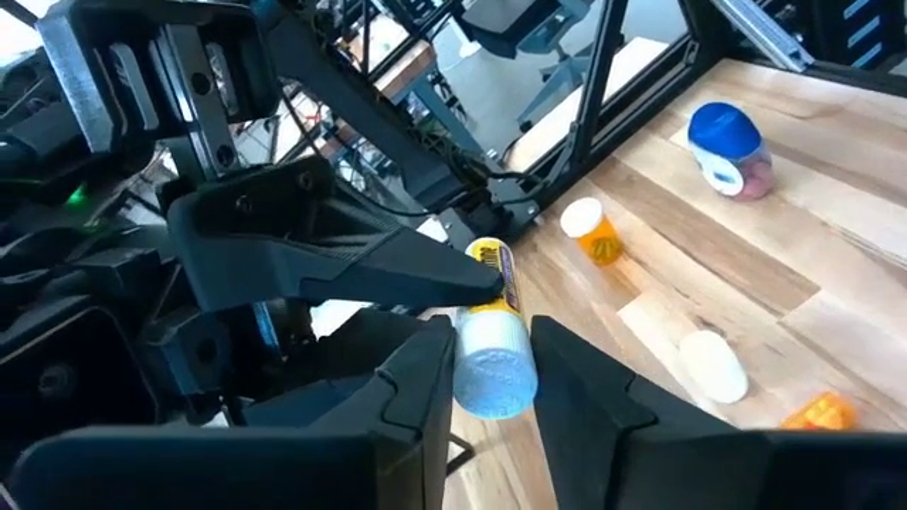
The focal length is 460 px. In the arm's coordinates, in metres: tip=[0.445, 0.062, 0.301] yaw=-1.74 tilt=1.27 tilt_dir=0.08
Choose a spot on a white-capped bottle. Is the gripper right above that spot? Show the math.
White-capped bottle: pixel (495, 371)
Where the gripper would land: below the picture
Offset right in the picture ~ 0.001 m
Offset up in the picture ~ -0.012 m (as if seen from straight overhead; perspective puts the point's pixel above the landing spot)
Picture right, in the arm's axes = (cos(yaw), sin(yaw)) = (cos(-1.74), sin(-1.74)) = (-0.168, -0.986)
Picture up, in the arm's axes = (-sin(yaw), cos(yaw)) = (0.986, -0.168)
Move = offset right * picture right + offset up * picture up = 0.001 * (-0.168, -0.986) + (-0.012) * (0.986, -0.168) = (-0.012, 0.001) m
Target = tip + move = (0.445, 0.062) + (-0.012, 0.001) = (0.433, 0.063) m
Distance to move = sqrt((-0.012)**2 + 0.001**2) = 0.012 m
Lined up (within 0.02 m)? 0.012 < 0.02, so yes
